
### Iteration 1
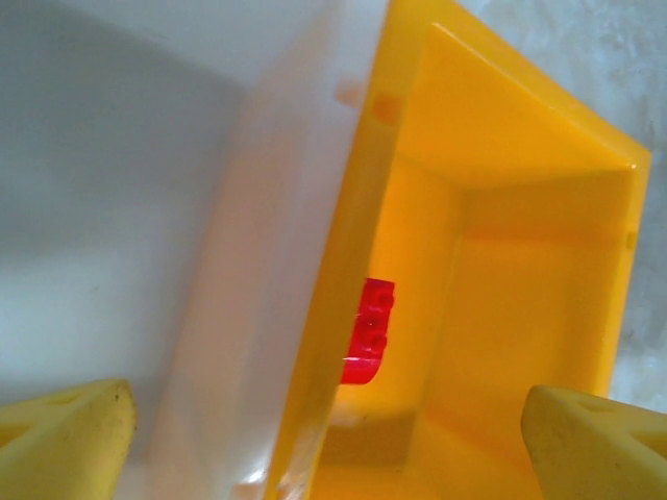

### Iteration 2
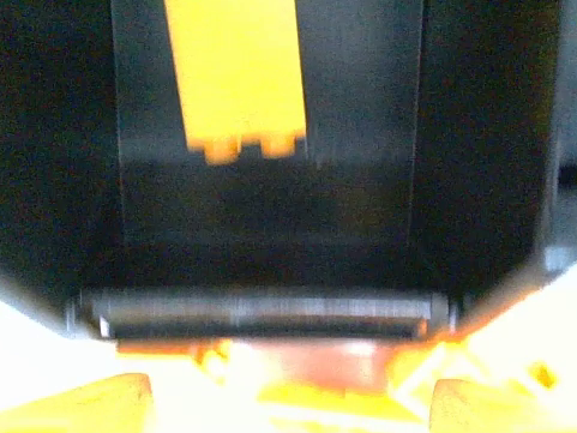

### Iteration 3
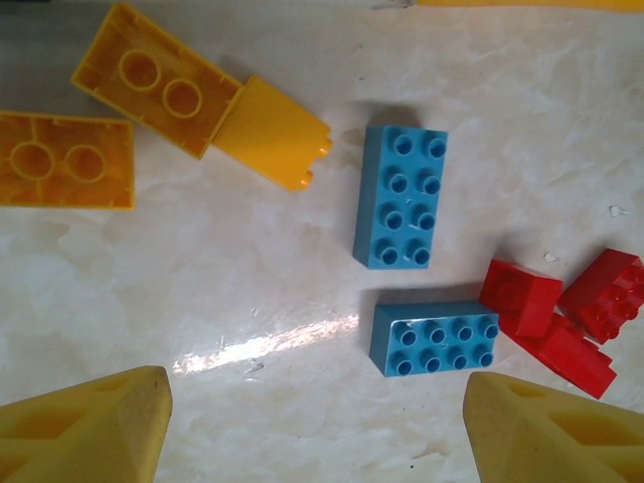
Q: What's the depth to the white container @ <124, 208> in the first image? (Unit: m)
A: It's about 0.138 m away.
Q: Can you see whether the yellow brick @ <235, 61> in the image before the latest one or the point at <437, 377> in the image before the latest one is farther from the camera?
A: The point at <437, 377> in the image before the latest one is further away.
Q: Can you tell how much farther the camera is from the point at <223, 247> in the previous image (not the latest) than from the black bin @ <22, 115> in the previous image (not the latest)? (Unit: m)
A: Around 0.061 m, I think.
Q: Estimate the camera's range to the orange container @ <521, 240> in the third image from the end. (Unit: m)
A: About 0.177 m from the camera.
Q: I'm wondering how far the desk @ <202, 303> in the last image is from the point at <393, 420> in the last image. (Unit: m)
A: It's about 0.133 m.
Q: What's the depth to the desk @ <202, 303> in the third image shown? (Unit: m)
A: Maybe 0.183 m.
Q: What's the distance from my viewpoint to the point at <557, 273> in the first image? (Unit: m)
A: Around 0.161 m.
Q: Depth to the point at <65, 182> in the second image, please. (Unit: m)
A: Somewhere near 0.120 m.
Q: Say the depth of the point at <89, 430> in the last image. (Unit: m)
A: I'd say 0.063 m.
